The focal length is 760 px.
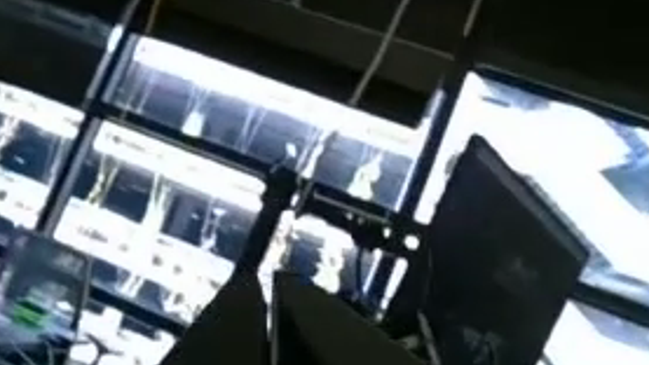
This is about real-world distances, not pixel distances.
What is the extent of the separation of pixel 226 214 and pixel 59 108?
893mm

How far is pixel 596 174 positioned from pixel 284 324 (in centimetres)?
357.5

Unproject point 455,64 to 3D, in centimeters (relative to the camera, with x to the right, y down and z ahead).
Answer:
(54.3, -50.9, 340.3)

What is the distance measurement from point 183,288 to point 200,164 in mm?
557

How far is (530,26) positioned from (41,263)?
2.36m

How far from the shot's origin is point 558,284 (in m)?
1.70

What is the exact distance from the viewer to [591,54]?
3.41 meters

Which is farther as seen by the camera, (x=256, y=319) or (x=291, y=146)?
(x=291, y=146)

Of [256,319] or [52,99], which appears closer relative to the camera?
[256,319]

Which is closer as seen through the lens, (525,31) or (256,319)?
(256,319)

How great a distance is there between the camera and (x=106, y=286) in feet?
10.71

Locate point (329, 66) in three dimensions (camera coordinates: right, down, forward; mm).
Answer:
(6, -514, 3420)

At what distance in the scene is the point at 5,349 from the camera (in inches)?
82.33

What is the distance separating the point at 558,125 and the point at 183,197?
1.65m

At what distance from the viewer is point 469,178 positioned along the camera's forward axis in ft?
4.29

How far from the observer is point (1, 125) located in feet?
10.67

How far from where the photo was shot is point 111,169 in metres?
3.32

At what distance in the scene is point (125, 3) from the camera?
3.37 m

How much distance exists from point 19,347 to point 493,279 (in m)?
1.42

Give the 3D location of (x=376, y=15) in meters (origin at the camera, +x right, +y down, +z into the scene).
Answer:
(0.209, -0.733, 3.403)

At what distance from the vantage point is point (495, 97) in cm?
346.9
